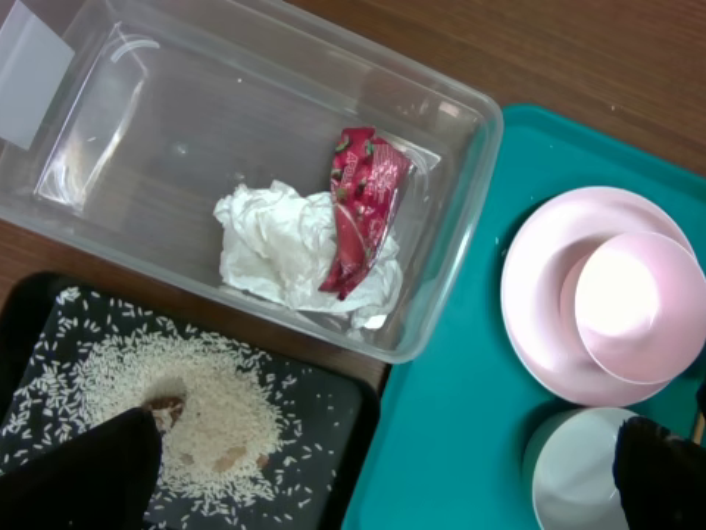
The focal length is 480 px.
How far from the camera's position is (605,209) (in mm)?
400

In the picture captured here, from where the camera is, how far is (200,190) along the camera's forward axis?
0.388 meters

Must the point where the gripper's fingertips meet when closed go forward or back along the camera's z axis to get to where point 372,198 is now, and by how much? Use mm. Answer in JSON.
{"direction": "forward", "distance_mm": 258}

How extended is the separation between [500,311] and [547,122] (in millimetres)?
171

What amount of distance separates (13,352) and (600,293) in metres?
0.467

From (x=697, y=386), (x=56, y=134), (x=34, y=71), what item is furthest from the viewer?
(x=697, y=386)

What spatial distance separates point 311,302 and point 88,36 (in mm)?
262

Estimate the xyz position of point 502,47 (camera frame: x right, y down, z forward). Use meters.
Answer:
(0.135, -0.195, 0.420)

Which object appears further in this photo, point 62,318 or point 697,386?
point 697,386

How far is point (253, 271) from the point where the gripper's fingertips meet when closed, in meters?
0.257

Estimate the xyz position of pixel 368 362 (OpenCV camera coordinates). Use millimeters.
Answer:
(14, 80, 392)

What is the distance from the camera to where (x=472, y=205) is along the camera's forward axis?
1.017 ft

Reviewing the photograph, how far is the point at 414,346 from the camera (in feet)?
1.111

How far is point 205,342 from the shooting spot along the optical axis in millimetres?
382

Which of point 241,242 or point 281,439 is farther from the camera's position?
point 281,439

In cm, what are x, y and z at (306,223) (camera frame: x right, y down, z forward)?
(-3.3, -3.0, 35.1)

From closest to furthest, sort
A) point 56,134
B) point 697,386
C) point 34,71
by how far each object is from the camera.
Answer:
point 34,71 → point 56,134 → point 697,386

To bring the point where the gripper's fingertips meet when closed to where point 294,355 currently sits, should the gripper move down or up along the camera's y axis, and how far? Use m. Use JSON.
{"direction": "down", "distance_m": 0.039}

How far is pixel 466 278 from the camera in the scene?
402mm

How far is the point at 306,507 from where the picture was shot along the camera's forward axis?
1.246 ft

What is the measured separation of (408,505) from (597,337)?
0.213m

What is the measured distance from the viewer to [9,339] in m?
0.369

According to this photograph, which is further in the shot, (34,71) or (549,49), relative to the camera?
(549,49)

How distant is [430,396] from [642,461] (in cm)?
31.8

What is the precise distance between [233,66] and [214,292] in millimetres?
192

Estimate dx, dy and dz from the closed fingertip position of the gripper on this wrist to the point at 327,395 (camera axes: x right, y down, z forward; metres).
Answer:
(-0.026, 0.071, 0.292)

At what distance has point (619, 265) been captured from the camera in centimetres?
39.8
